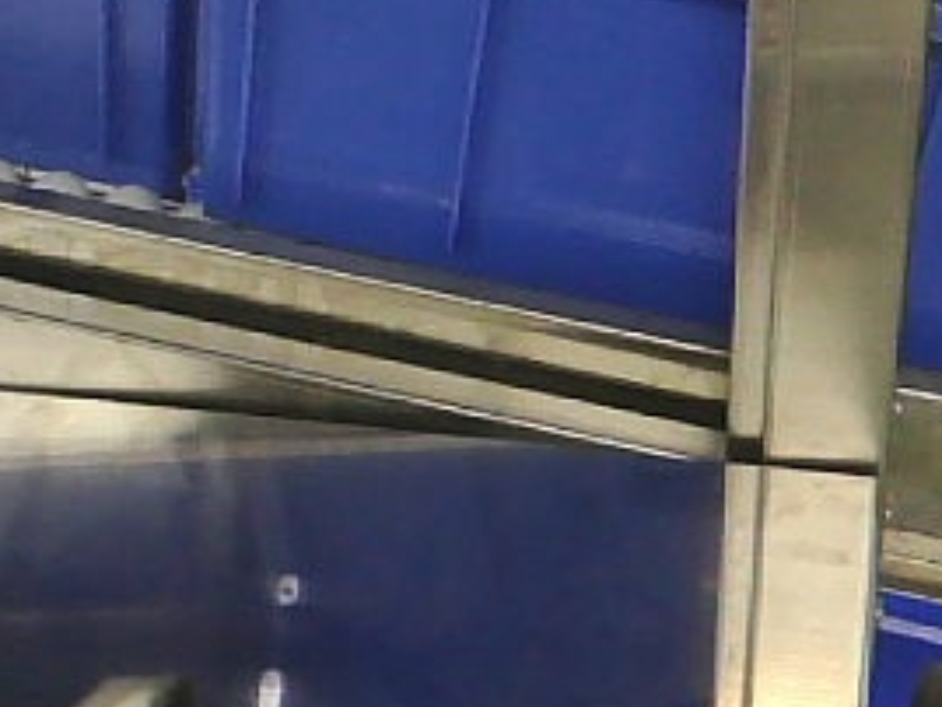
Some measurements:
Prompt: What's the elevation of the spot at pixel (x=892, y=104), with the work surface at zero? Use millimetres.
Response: Roughly 154 millimetres.

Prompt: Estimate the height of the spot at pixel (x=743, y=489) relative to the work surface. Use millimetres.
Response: Roughly 0 millimetres.

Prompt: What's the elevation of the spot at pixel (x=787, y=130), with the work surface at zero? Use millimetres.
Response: Roughly 140 millimetres.

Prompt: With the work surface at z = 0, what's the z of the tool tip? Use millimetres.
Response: Roughly 267 millimetres.

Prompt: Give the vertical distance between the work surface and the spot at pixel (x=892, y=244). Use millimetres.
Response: Roughly 100 millimetres.

